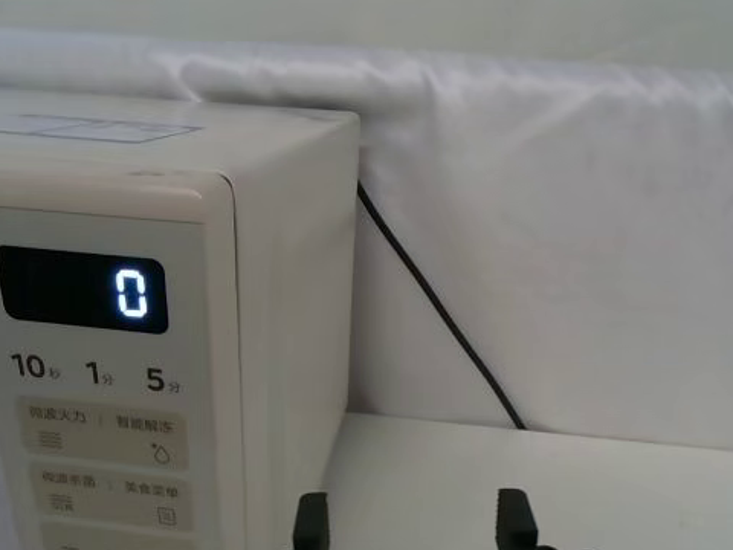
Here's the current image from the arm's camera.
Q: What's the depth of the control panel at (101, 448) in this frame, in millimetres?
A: 202
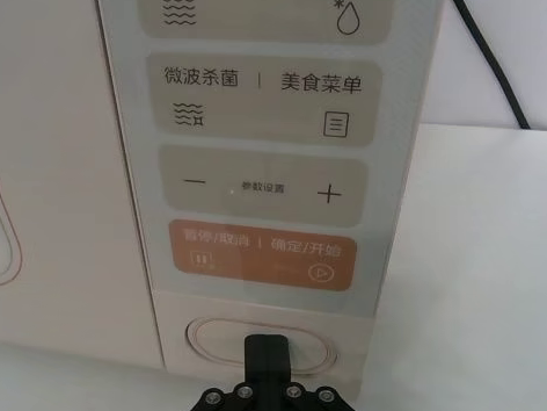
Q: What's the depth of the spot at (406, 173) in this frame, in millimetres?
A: 122
